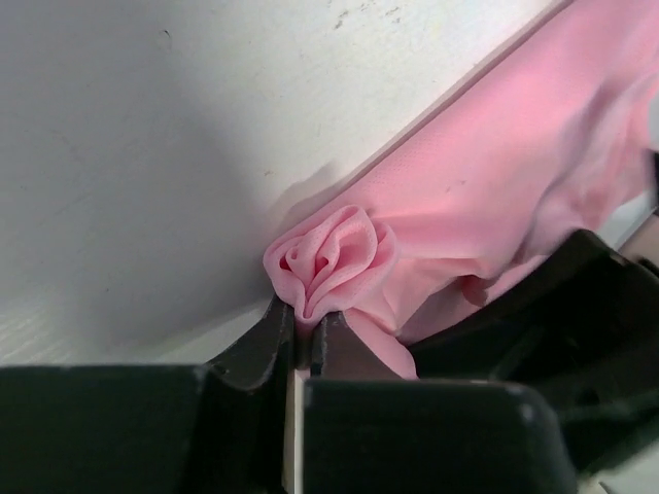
Range to the pink cloth near [332, 256], in inches? Number only. Answer: 5.4
I need to line up with the pink cloth near [332, 256]. How far sideways, in inches? Number only. Use signs: + is right. Answer: 0.3
